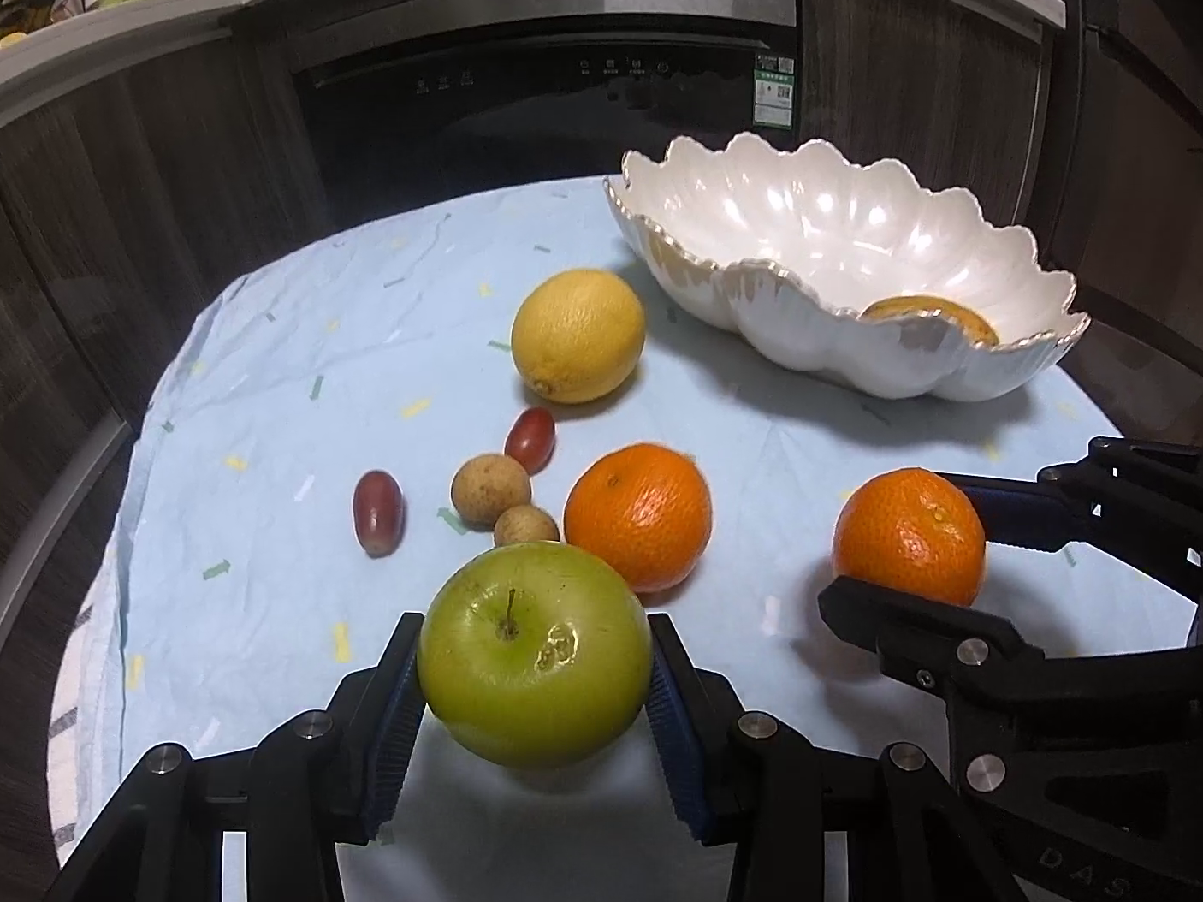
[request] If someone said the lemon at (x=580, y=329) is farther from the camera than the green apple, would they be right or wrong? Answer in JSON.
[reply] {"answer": "right"}
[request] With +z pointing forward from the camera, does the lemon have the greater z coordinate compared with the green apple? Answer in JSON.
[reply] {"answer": "yes"}
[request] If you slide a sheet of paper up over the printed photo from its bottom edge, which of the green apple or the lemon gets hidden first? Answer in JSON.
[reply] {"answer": "the green apple"}
